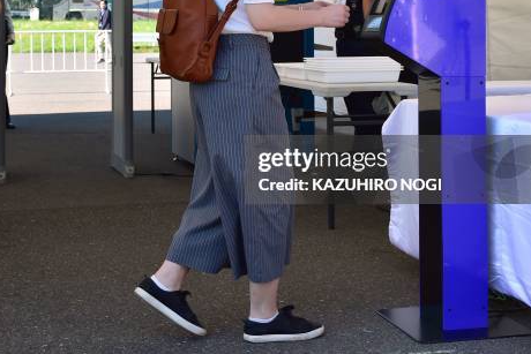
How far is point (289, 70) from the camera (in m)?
5.047
